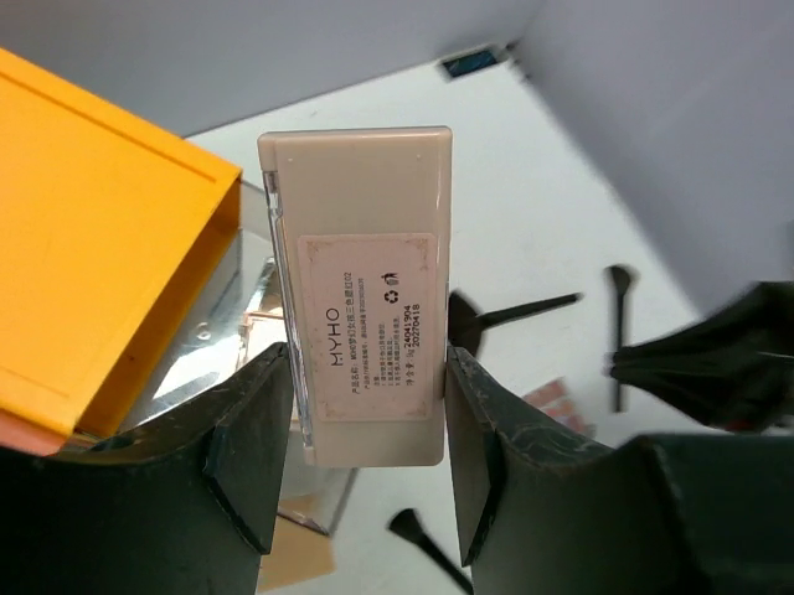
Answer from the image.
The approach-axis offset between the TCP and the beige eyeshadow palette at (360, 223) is 0.008 meters.
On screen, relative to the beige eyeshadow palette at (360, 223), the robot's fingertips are lower.
